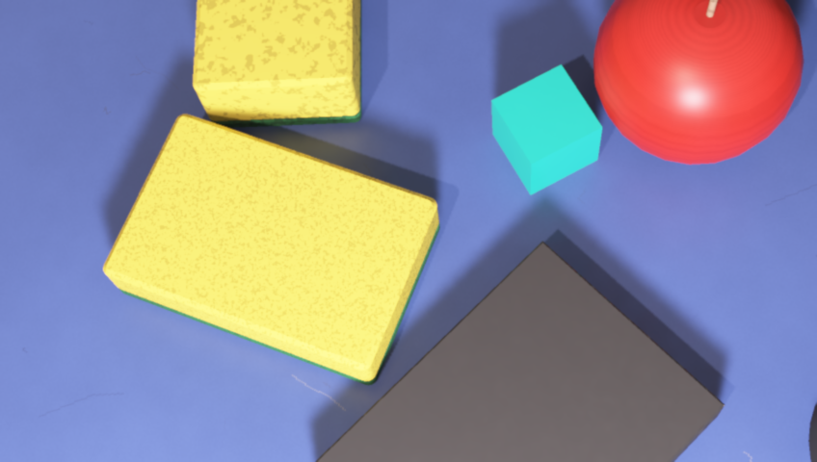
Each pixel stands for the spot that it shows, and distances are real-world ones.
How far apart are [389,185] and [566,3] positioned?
0.118m

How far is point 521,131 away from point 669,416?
0.119 metres

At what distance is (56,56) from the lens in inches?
21.99

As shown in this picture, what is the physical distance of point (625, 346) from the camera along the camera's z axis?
0.475 meters

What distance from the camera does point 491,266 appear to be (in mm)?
511

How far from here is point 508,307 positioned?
0.483 metres

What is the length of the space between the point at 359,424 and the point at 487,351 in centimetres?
5.3

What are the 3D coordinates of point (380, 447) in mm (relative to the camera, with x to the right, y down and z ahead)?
(-10, 77, 468)

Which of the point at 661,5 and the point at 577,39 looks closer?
the point at 661,5

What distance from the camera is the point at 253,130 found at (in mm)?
539

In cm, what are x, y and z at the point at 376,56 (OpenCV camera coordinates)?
(-1.3, -7.3, 54.7)

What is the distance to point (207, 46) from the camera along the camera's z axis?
0.512 meters

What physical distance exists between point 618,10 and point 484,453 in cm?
16.9

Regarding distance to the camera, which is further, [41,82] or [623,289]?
[41,82]

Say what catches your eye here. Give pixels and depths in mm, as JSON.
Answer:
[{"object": "sponge", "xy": [276, 247], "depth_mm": 492}]

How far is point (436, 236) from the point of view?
1.691ft

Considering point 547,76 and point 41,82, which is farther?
point 41,82

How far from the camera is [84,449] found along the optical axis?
49.7 cm
